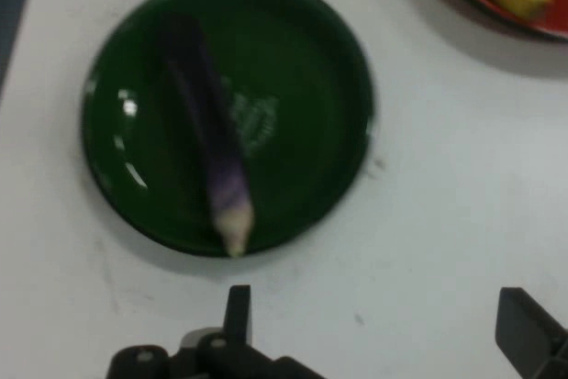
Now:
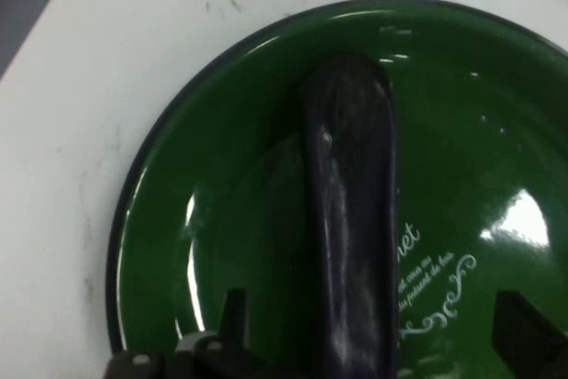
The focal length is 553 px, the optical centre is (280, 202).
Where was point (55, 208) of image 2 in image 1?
[52, 146]
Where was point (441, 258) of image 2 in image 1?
[262, 100]
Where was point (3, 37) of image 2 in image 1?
out of view
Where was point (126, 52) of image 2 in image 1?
[66, 55]
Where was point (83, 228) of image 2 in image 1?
[70, 151]
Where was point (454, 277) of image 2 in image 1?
[271, 107]
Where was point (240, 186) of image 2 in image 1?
[146, 99]
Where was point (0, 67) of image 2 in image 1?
[1, 85]
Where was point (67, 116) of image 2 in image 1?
[44, 97]
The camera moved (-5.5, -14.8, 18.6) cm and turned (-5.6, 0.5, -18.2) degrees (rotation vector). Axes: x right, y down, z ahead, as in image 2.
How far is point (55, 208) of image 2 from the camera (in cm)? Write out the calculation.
Same point in image 1: (52, 146)
Lens distortion: small
Corrected for the turn = (52, 146) rotated by (5.6, -0.5, 18.2) degrees = (80, 20)
Shift in y = 20 - 208 = -188 px
Pixels from centre = 20 - 202 = -182 px
Depth = (focal length * move down - pixels from centre * move ahead) / shift = (553 * (-14.8) - (-182) * 18.6) / (-188) = (-8184.4 - (-3385.2)) / (-188) = -4799.2 / (-188) = 25.5 cm
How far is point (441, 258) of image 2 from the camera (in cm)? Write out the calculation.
Same point in image 1: (262, 100)
Lens distortion: small
Corrected for the turn = (262, 100) rotated by (5.6, -0.5, 18.2) degrees = (299, 42)
Shift in y = 42 - 258 = -216 px
Pixels from centre = 42 - 202 = -160 px
Depth = (focal length * move down - pixels from centre * move ahead) / shift = (553 * (-14.8) - (-160) * 18.6) / (-216) = (-8184.4 - (-2976)) / (-216) = -5208.4 / (-216) = 24.1 cm
